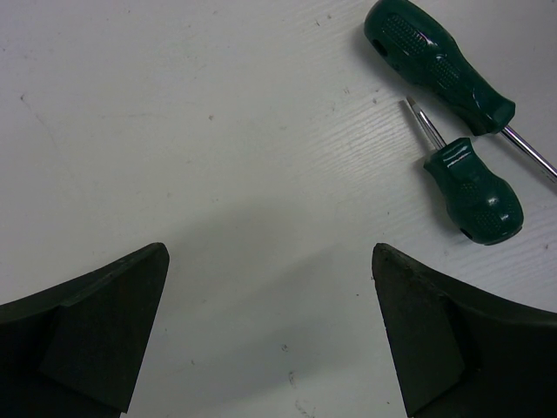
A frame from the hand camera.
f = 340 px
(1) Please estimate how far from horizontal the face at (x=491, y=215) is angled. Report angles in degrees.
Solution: 13
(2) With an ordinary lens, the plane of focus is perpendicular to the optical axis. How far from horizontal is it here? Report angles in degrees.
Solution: 4
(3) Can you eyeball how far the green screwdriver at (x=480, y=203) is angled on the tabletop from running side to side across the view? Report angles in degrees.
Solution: 57
